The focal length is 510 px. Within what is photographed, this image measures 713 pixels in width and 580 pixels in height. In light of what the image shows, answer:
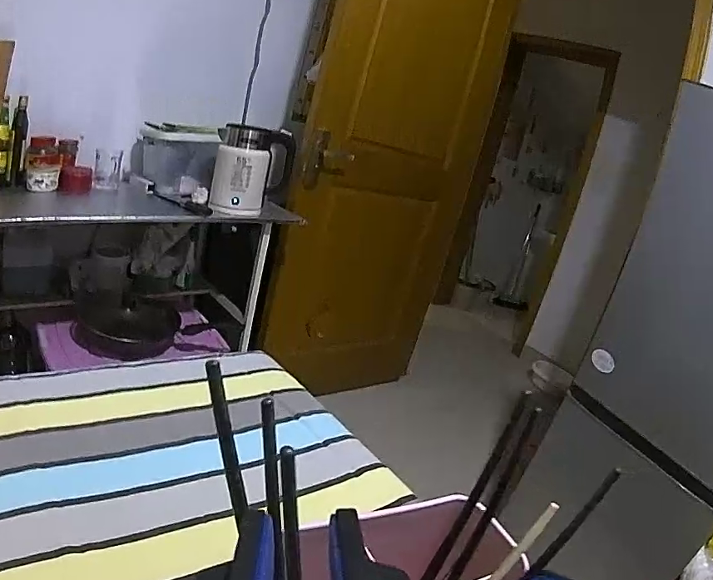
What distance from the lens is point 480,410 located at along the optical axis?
228.9 centimetres

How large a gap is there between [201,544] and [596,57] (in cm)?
330.6

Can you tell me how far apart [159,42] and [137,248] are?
0.686 meters

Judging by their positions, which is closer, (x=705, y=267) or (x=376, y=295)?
(x=705, y=267)

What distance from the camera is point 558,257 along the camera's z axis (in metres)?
3.022

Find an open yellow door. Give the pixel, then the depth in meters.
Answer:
[395,145], 1.732 meters

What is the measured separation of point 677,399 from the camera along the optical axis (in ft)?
3.031

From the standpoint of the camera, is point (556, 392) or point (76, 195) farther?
point (556, 392)

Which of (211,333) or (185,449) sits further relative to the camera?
(211,333)

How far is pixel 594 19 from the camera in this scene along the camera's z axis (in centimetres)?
262.0

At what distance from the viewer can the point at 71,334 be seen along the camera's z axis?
1311mm

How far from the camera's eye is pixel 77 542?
0.310 meters

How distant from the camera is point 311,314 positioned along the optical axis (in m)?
1.795

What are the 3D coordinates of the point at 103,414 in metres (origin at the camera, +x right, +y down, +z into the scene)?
(-0.259, 0.121, 0.466)

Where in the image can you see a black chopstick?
[291,544]

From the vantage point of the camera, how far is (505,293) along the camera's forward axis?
395.8cm

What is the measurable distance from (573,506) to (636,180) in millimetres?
2161

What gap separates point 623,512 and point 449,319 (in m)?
2.394

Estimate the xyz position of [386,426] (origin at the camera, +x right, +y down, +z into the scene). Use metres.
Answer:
(0.120, 0.525, 1.931)
